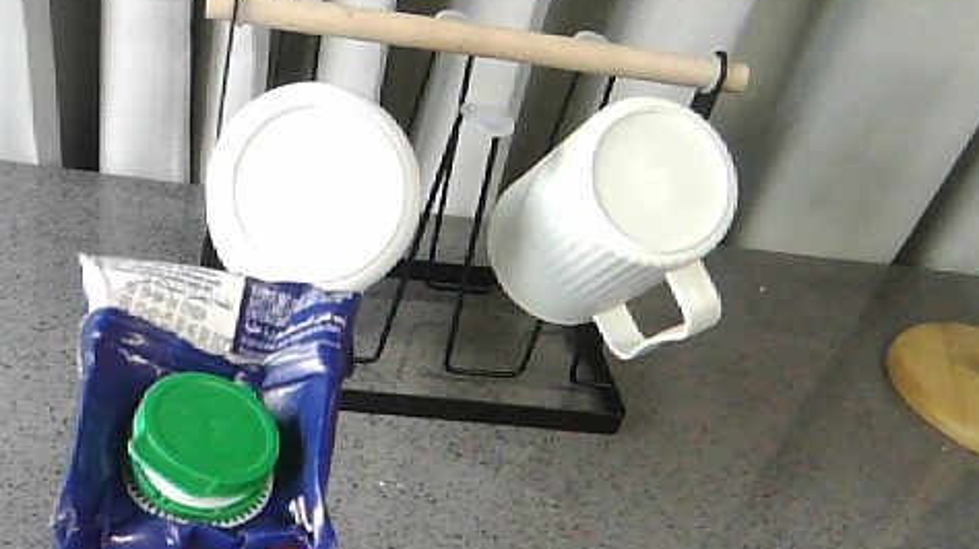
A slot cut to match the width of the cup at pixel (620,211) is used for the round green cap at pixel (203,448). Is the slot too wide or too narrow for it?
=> Too wide
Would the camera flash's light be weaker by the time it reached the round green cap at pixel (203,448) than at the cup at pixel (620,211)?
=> No
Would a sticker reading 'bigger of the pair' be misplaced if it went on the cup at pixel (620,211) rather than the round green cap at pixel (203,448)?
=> No
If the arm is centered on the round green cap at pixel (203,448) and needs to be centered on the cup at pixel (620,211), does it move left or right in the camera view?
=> Right
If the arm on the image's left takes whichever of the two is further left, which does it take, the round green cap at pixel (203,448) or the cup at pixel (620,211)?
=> The round green cap
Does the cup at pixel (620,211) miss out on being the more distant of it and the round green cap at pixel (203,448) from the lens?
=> No
